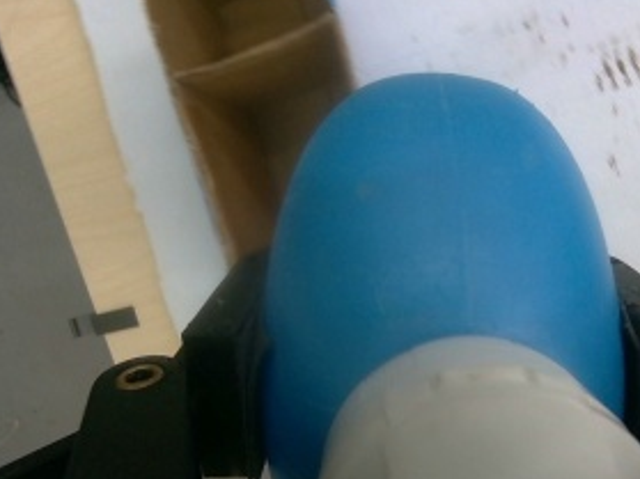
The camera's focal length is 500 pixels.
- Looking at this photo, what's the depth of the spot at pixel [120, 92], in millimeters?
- About 475 mm.
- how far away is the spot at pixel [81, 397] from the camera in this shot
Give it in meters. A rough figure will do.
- About 1.26 m.
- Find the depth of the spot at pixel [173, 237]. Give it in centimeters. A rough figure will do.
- About 48 cm.
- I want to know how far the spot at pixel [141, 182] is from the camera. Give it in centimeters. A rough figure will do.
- About 48 cm.
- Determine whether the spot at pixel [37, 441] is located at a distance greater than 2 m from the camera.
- No.
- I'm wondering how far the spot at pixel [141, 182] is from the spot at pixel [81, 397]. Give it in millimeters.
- About 980 mm.
